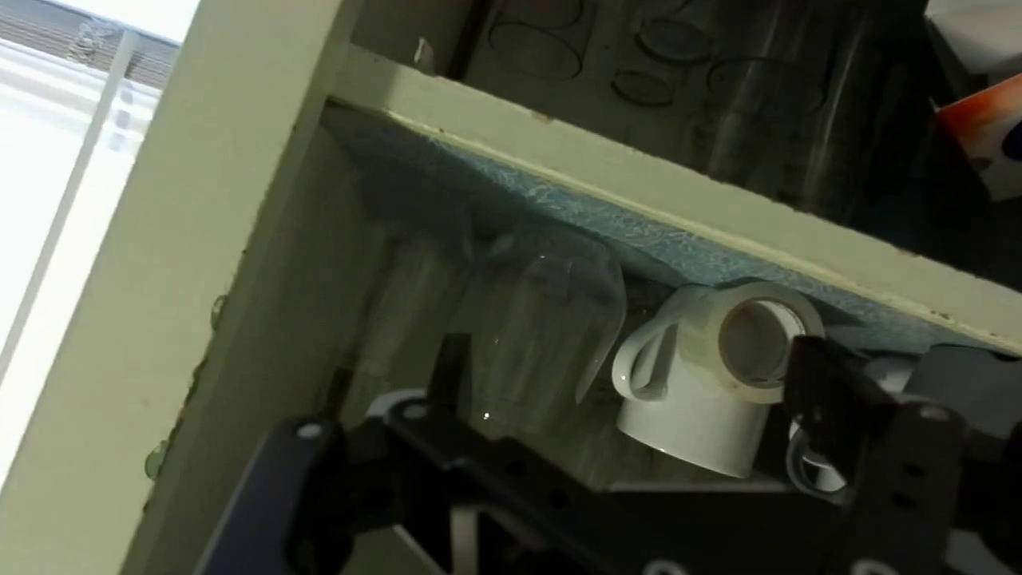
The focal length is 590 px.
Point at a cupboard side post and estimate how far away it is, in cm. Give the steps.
Position in the image: (231, 223)
Endpoints: (97, 257), (213, 304)
Size in the image = sqrt((213 - 97)**2 + (304 - 257)**2) = 125 px
Actual size ~ 4.2 cm
Distance = focal length * actual size / size in the image = 590 * 4.2 / 125 = 19.8 cm
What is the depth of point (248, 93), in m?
0.203
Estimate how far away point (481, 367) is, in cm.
31.2
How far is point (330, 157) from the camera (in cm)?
31.1
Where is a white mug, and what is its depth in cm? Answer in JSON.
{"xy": [694, 431], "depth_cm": 32.0}
